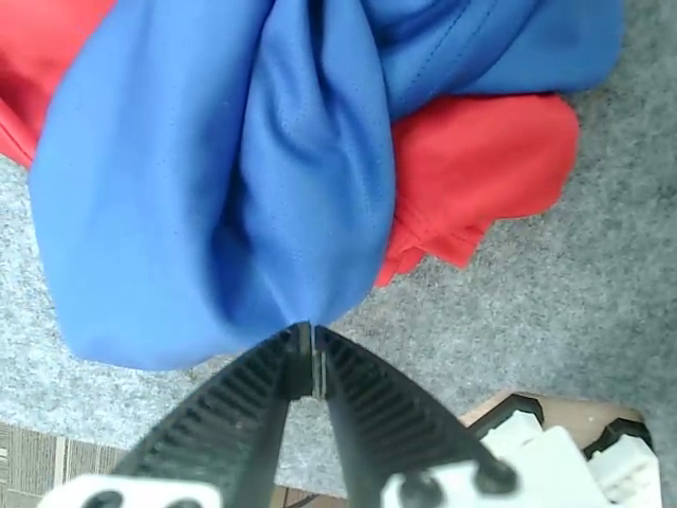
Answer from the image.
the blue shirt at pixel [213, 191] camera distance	13 centimeters
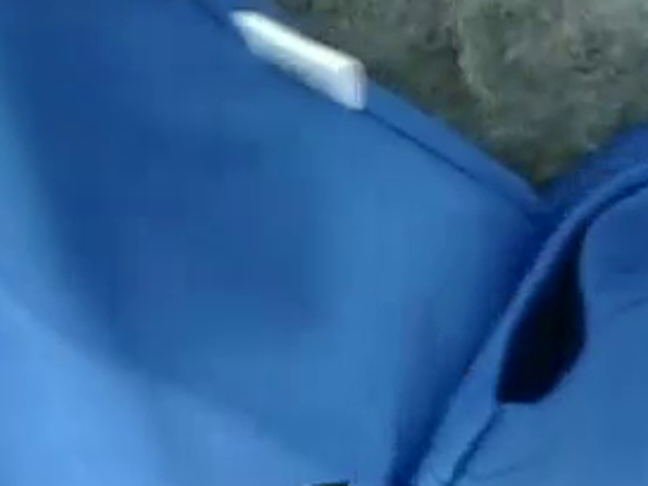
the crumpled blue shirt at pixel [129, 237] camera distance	17 centimeters
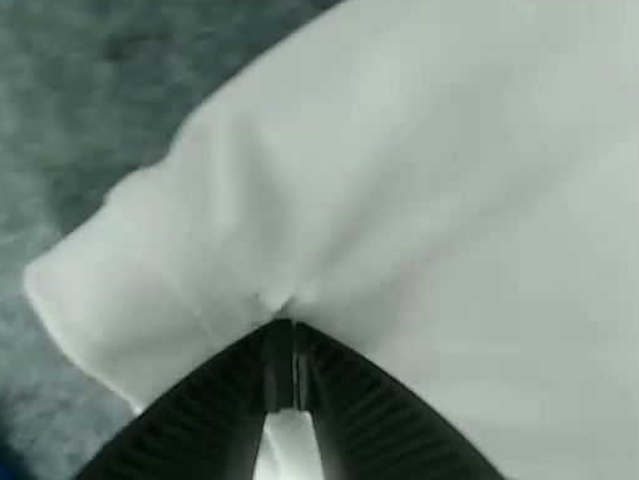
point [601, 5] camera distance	9 centimeters
